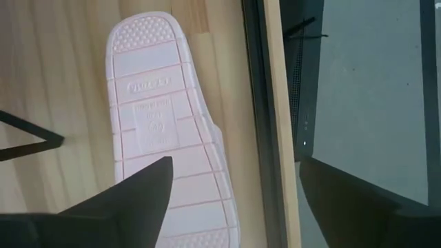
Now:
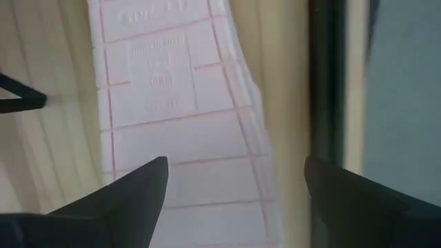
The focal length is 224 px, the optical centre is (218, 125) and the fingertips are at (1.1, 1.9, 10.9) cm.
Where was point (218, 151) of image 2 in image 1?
[193, 170]
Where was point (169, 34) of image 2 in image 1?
[160, 98]
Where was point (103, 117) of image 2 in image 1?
[117, 152]
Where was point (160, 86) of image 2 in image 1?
[155, 131]
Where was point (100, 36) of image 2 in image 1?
[115, 99]
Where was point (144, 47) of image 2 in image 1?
[144, 106]
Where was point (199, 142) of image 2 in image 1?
[180, 166]
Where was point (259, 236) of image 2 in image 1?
[221, 223]
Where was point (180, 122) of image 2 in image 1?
[168, 153]
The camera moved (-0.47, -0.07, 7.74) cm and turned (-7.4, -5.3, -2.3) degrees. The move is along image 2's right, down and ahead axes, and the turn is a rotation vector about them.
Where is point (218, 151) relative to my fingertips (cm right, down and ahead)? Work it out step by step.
Same point in image 1: (193, 170)
Lens distortion: small
With the camera's turn undone = (193, 170) rotated by (7.4, 5.3, 2.3) degrees = (213, 140)
Shift in y = 140 − 151 = -11 px
Pixels from centre = 140 − 125 = 15 px
Depth = (focal length × move down − pixels from centre × move ahead) / shift = (224 × (-0.07) − 15 × 7.74) / (-11) = (-15.68 − 116.1) / (-11) = -131.78 / (-11) = 12.0 cm
Right of the camera = (x − centre x) × depth / focal length = (218 − 218) × 12.0 / 224 = 0.0 cm
Down from the camera = (y − centre y) × depth / focal length = (151 − 125) × 12.0 / 224 = 1.4 cm
Offset = (right, down, depth) − fingertips = (0.0, 1.4, 12.0) − (1.1, 1.9, 10.9) = (-1.1, -0.5, 1.1) cm
Between the fingers? maybe
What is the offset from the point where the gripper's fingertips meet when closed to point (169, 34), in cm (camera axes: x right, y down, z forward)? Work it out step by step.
Same point in image 1: (160, 98)
Lens distortion: small
With the camera's turn undone = (160, 98) rotated by (7.4, 5.3, 2.3) degrees = (182, 67)
Shift in y = 67 − 34 = 33 px
Pixels from centre = 67 − 125 = -58 px
Depth = (focal length × move down − pixels from centre × move ahead) / shift = (224 × (-0.07) − (-58) × 7.74) / 33 = (-15.68 − (-448.92)) / 33 = 433.24 / 33 = 13.1 cm
Right of the camera = (x − centre x) × depth / focal length = (169 − 218) × 13.1 / 224 = -2.9 cm
Down from the camera = (y − centre y) × depth / focal length = (34 − 125) × 13.1 / 224 = -5.3 cm
Offset = (right, down, depth) − fingertips = (-2.9, -5.3, 13.1) − (1.1, 1.9, 10.9) = (-4.0, -7.2, 2.2) cm
Between the fingers? no
